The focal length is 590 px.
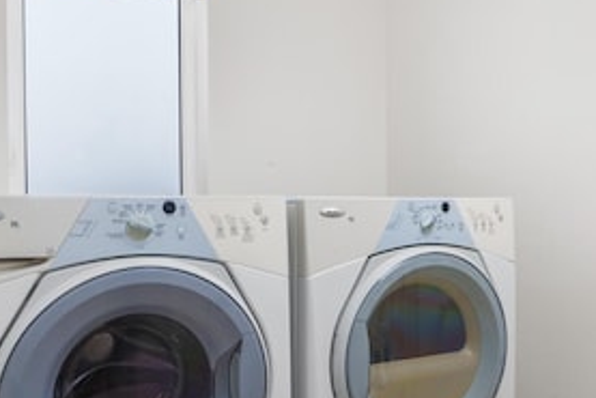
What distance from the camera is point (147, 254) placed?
1145 mm

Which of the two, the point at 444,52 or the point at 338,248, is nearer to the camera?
the point at 338,248

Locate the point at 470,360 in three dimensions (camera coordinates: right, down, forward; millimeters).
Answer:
(450, 419, 1488)

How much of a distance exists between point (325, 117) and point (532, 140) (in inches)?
35.9

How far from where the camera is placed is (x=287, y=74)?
97.0 inches

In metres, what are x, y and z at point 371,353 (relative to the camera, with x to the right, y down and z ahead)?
(0.17, 0.36, 1.35)

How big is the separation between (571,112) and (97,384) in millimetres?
1509

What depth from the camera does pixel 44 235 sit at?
1076 mm

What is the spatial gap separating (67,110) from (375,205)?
1.39m

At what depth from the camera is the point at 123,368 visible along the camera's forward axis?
3.90ft

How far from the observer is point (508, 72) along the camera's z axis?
6.60 ft

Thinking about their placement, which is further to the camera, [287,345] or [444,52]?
[444,52]

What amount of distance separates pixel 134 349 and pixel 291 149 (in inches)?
54.8

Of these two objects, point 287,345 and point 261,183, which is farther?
point 261,183

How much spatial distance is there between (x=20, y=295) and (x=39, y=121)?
1296 mm

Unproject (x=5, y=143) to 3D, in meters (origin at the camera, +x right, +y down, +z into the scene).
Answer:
(-0.93, -0.18, 1.97)

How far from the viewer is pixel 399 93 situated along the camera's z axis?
2580mm

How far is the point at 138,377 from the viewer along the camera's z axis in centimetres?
120

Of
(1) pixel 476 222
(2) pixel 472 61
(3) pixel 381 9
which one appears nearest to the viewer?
(1) pixel 476 222

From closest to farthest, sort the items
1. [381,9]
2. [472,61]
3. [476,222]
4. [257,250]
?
1. [257,250]
2. [476,222]
3. [472,61]
4. [381,9]

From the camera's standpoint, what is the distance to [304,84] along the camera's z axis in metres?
2.50

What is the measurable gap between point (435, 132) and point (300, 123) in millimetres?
559

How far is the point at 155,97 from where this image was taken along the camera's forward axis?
2.41 metres
